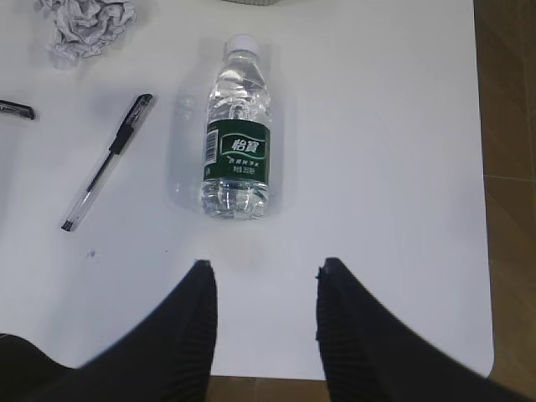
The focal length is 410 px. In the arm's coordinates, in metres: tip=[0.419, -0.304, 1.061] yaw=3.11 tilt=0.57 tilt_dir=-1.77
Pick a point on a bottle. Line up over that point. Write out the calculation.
Bottle: pixel (237, 141)
Spot straight below the gripper: (229, 250)
Offset right in the image ≈ 0.005 m
Offset up in the image ≈ 0.094 m
Image right, in the arm's axes = (cos(yaw), sin(yaw)) = (cos(3.11), sin(3.11)) = (-1.000, 0.032)
Image up, in the arm's axes = (-sin(yaw), cos(yaw)) = (-0.032, -1.000)
Move = offset right × image right + offset up × image up = 0.005 × (-1.000, 0.032) + 0.094 × (-0.032, -1.000) = (-0.008, -0.094) m
New position = tip + move = (0.419, -0.304) + (-0.008, -0.094) = (0.411, -0.398) m
Length of the move = √((-0.008)² + (-0.094)²) = 0.094 m
Already lined up (within 0.02 m)? 0.094 ≥ 0.02, so no
